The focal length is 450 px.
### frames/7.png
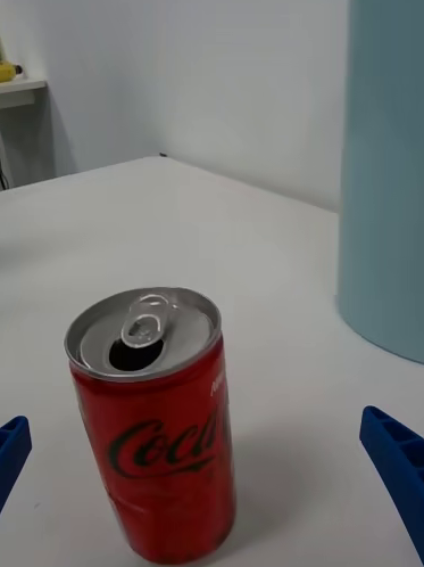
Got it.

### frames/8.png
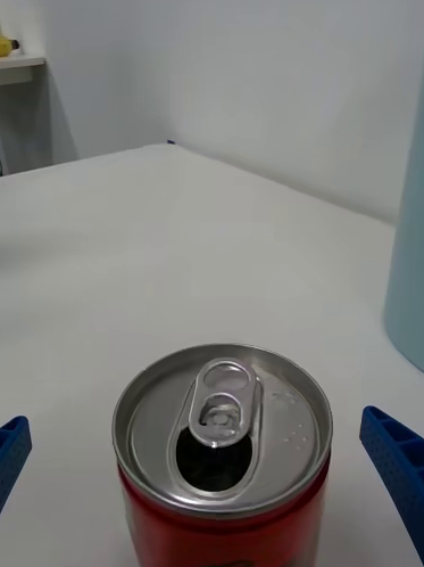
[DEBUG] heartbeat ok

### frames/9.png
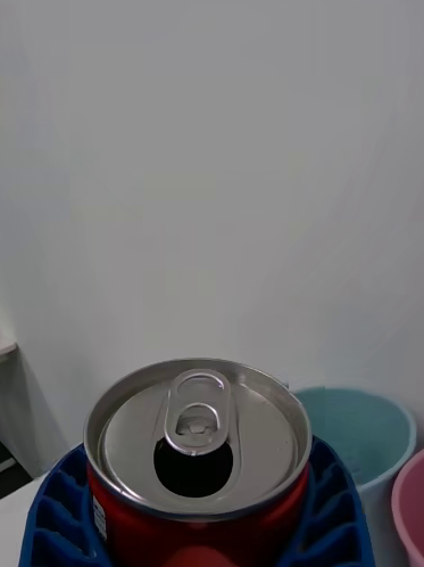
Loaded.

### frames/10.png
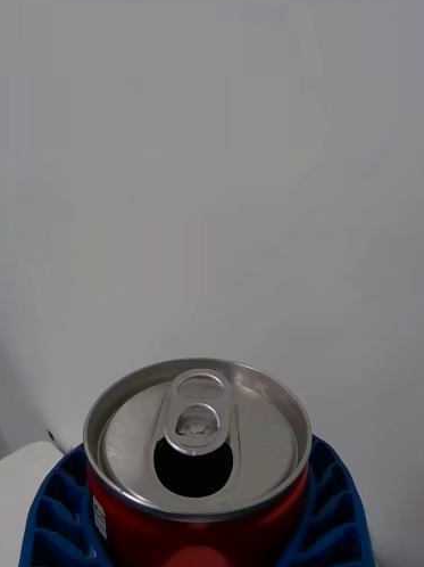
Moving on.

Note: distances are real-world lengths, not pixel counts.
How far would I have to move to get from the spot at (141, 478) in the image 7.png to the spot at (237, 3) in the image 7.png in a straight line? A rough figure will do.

Straight line: 22 in.

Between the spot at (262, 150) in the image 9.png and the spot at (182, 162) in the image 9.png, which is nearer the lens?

The nearer one is the spot at (262, 150) in the image 9.png.

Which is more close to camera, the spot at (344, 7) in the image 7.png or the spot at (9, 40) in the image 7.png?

That's the spot at (344, 7) in the image 7.png.

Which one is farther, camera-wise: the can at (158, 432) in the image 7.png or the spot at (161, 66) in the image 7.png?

The spot at (161, 66) in the image 7.png, by depth.

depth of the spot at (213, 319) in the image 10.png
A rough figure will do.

Estimated at 12 in.

